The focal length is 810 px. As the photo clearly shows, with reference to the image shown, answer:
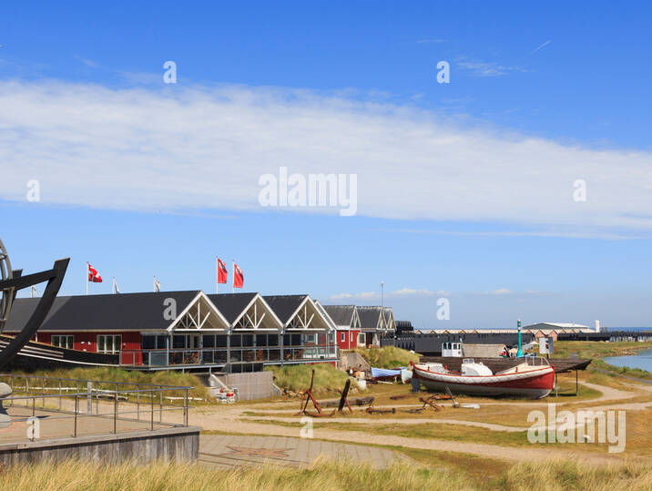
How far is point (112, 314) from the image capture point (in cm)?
5055

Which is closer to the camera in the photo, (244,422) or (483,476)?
(483,476)

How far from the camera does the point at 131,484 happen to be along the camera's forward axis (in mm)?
12004

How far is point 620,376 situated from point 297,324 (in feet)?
85.5

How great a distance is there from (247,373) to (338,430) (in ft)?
57.8

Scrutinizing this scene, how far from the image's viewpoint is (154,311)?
158 feet

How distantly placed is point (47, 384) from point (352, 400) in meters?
16.4

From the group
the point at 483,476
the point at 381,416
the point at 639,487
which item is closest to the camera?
the point at 639,487

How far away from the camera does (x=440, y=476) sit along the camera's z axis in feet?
60.1

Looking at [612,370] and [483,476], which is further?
[612,370]

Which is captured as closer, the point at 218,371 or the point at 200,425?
the point at 200,425

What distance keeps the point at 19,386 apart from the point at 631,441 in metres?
26.2

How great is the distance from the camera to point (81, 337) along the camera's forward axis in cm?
5115

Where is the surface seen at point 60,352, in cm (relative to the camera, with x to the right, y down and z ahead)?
(-1566, 635, 4725)

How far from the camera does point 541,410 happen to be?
39.6m

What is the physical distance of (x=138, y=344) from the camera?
155 feet

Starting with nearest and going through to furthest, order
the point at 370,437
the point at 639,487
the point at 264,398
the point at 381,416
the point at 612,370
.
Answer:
the point at 639,487 < the point at 370,437 < the point at 381,416 < the point at 264,398 < the point at 612,370

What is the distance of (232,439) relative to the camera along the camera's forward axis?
26.1 m

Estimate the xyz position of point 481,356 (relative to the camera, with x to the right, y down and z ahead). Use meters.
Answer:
(13.09, 9.41, 68.59)

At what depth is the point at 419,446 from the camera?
1024 inches

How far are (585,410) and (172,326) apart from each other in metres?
22.7

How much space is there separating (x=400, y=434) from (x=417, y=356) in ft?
149

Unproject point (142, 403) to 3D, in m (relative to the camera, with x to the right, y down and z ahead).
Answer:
(-8.56, 7.35, 37.45)
